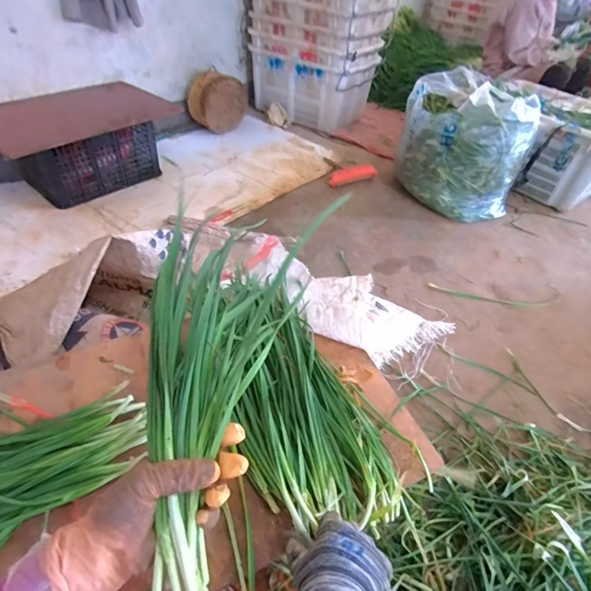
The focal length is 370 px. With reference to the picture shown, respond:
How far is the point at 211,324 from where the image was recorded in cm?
39.4

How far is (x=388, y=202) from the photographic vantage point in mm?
1774

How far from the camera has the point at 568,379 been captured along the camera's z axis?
1.064 m

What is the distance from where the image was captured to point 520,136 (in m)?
1.477

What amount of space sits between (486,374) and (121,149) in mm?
1675

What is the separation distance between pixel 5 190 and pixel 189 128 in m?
1.137

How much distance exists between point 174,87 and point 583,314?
8.033 ft

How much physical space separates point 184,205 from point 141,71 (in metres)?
1.144

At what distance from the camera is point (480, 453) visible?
894 mm

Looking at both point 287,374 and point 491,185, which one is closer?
point 287,374

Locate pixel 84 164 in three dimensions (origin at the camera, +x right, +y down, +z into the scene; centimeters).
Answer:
(-88.9, -55.1, 157.3)

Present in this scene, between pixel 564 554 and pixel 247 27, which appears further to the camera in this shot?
pixel 247 27

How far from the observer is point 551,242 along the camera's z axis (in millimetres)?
1597

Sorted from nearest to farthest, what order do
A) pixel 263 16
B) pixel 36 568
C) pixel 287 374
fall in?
pixel 36 568 < pixel 287 374 < pixel 263 16

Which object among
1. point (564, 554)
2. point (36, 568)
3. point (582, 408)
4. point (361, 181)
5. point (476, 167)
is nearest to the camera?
point (36, 568)

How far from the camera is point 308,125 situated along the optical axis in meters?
2.410

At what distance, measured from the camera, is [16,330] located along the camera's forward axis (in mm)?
970

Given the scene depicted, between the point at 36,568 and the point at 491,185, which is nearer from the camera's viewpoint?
the point at 36,568

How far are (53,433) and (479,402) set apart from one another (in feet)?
3.158

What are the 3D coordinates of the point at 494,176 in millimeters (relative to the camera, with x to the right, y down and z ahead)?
(819, -492, 1540)

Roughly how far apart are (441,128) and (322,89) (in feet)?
3.340

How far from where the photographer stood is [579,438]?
948 millimetres

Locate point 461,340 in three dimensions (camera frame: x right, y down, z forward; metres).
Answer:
(0.509, 0.139, 1.146)
